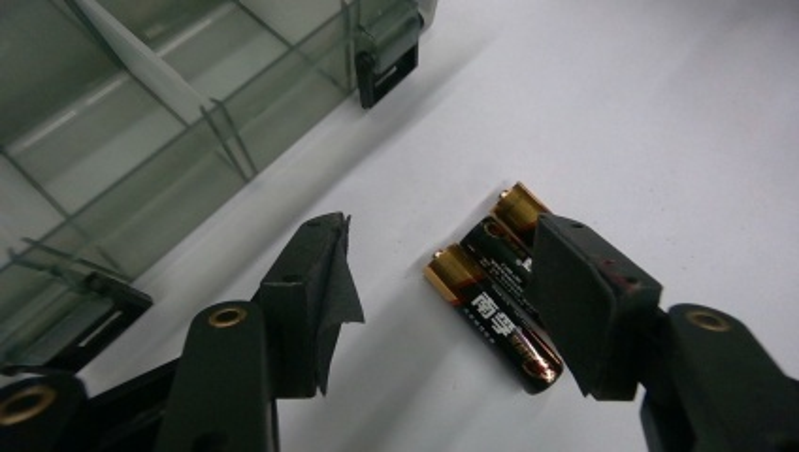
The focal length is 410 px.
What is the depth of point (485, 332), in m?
0.118
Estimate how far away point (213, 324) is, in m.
0.065
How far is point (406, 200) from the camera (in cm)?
13.8
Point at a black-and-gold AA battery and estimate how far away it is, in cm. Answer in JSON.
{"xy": [456, 275], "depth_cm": 12.1}
